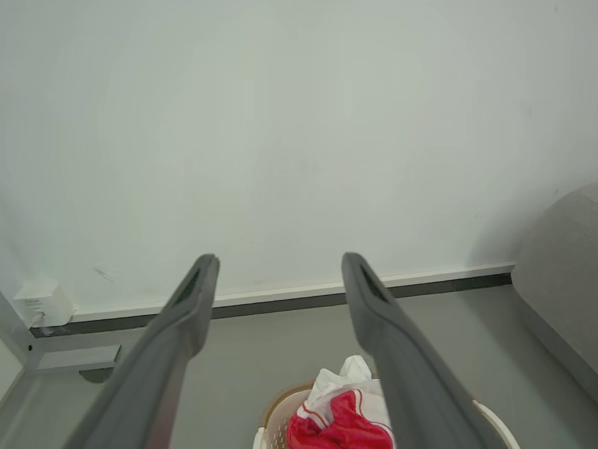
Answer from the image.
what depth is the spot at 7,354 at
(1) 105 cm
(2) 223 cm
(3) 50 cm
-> 3
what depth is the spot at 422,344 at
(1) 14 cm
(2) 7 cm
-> 2
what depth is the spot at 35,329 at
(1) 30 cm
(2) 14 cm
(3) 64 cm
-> 3
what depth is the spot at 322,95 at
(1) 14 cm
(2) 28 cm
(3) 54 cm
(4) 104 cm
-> 3
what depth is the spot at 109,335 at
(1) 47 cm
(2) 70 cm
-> 2
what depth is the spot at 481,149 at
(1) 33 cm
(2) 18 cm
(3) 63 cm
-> 3
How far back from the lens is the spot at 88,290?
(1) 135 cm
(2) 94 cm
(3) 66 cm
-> 3
